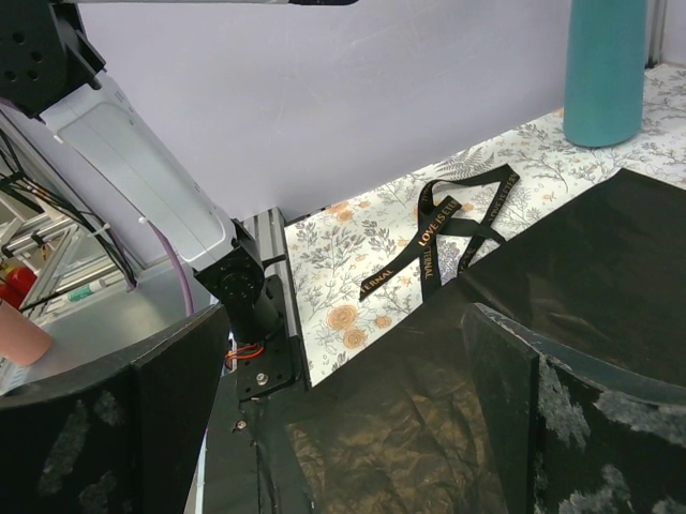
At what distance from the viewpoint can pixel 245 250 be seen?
45.1cm

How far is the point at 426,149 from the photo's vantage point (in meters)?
0.780

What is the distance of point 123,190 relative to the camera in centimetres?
37.5

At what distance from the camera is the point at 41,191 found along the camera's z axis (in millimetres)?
668

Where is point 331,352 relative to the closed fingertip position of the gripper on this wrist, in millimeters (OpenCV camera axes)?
(-16, 88, 343)

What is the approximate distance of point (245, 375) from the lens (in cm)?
49.9

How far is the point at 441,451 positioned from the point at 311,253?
365 mm

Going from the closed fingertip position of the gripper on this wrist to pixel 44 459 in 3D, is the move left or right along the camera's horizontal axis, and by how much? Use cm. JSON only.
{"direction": "left", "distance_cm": 4.3}

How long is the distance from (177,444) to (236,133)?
66.7cm

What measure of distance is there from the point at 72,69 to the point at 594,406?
387mm

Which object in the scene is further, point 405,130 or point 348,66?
point 405,130

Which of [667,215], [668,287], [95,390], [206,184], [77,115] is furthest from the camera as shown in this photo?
[206,184]

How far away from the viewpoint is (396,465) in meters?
0.368

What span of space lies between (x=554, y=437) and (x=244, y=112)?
69.5cm

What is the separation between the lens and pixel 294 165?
29.69 inches

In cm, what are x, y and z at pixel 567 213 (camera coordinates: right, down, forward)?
(26.5, -5.8, 50.2)

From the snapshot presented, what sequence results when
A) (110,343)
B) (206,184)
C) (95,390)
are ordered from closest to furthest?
(95,390) → (110,343) → (206,184)

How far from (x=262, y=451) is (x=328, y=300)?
206mm

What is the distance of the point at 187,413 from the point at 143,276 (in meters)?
0.740

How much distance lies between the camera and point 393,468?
1.202 ft

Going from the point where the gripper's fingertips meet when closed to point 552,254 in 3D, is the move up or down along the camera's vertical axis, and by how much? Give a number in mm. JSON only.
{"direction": "up", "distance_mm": 28}

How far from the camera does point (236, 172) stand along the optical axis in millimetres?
743

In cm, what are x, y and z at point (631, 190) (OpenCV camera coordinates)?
(34.6, -8.7, 50.4)

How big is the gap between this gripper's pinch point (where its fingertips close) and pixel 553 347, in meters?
0.071

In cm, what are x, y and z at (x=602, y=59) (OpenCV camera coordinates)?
(32.2, -25.5, 52.2)

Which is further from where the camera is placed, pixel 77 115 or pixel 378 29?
pixel 378 29

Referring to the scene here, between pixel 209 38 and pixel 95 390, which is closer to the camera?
pixel 95 390
